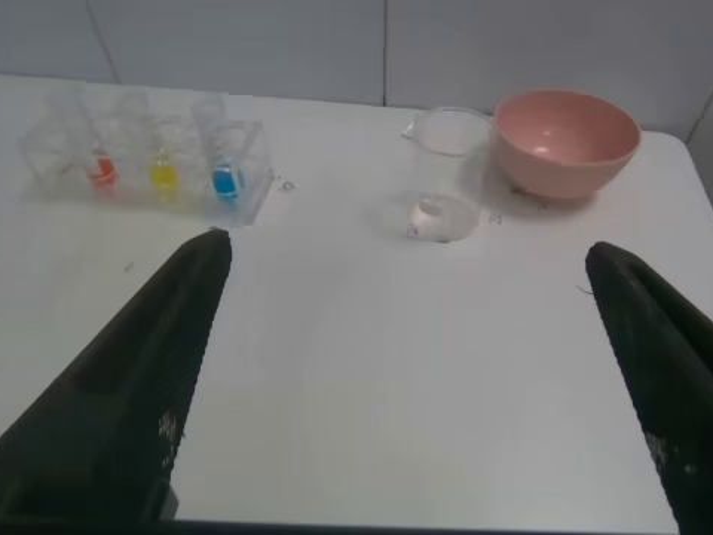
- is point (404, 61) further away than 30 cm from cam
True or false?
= True
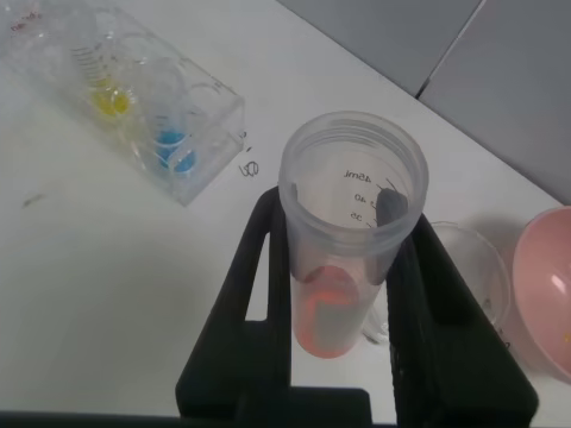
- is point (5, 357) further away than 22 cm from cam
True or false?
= True
